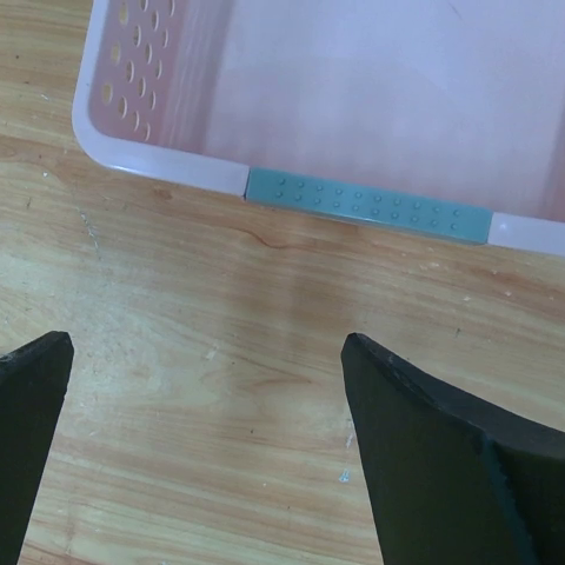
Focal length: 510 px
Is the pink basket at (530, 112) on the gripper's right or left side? right
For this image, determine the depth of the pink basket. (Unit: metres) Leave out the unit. 0.237
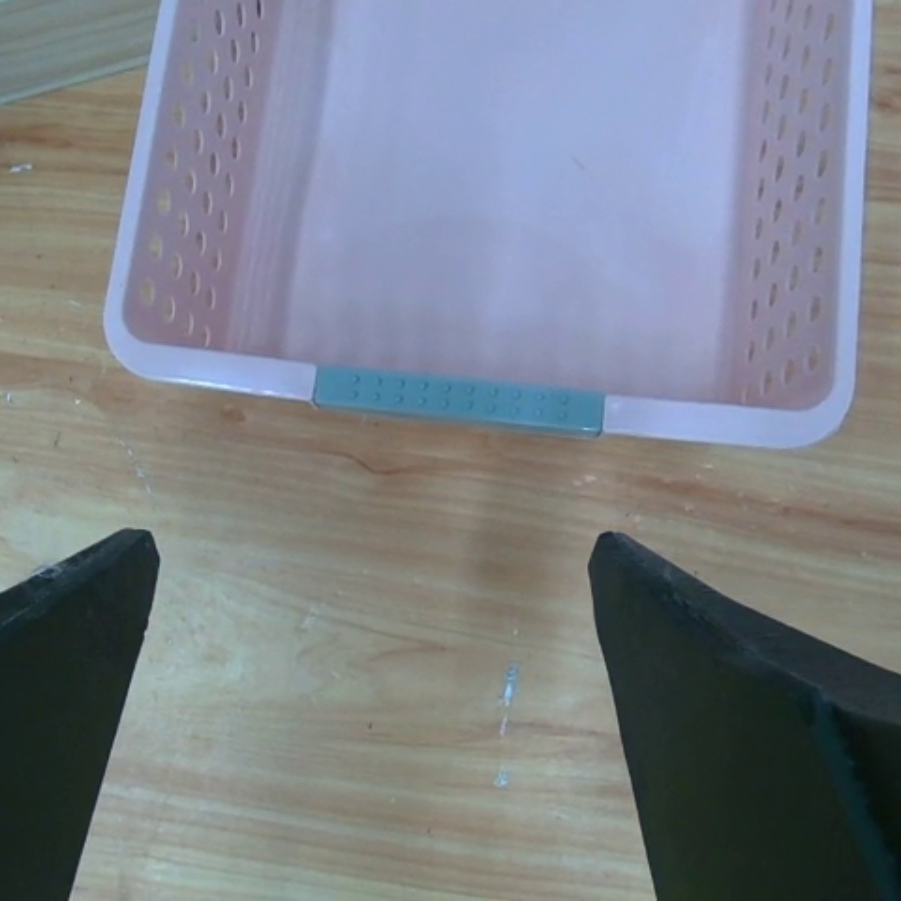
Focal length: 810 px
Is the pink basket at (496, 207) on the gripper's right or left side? right
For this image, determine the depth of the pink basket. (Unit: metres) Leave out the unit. 0.314
